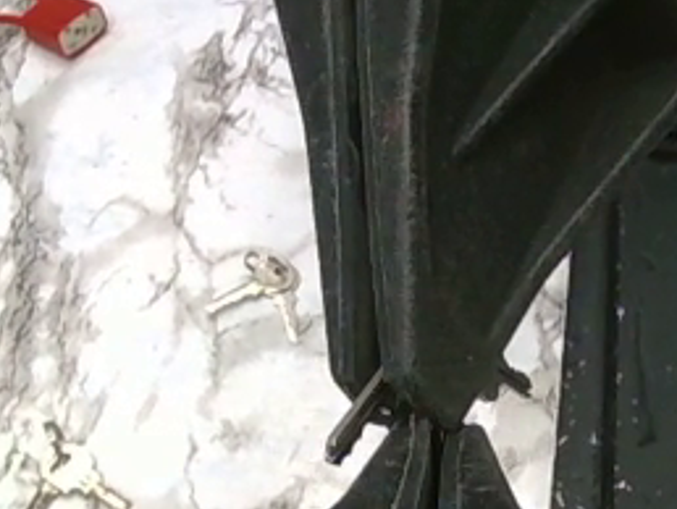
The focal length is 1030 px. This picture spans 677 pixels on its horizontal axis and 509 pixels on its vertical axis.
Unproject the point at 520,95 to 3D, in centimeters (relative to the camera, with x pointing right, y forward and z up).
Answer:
(2.7, 15.0, 2.3)

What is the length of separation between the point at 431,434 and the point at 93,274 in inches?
15.78

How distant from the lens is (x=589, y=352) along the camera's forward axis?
46.7 cm

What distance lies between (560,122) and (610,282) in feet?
1.132

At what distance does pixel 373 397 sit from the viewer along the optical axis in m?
0.143

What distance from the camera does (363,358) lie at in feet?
0.469

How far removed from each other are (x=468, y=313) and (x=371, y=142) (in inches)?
1.05

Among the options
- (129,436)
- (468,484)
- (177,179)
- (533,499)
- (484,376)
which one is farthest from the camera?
(177,179)

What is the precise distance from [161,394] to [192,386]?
0.047 feet

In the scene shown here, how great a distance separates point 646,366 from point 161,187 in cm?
26.0

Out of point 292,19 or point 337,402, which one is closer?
point 292,19

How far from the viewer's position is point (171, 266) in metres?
0.515

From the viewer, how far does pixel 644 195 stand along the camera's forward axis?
1.693 feet

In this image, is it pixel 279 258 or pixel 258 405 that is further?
pixel 279 258

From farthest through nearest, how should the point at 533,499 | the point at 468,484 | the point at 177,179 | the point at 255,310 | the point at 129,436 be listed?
the point at 177,179, the point at 255,310, the point at 129,436, the point at 533,499, the point at 468,484

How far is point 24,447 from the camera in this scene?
0.465m

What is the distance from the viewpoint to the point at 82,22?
59.7 cm

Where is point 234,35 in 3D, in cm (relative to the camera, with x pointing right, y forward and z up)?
(-5.7, 60.5, 12.3)

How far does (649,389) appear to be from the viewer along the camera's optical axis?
453 millimetres

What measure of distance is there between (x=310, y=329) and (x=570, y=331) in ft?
0.400

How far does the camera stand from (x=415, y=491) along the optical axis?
11.3cm

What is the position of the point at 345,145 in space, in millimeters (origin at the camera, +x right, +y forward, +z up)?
(1, 147, 15)

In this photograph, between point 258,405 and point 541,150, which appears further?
point 258,405
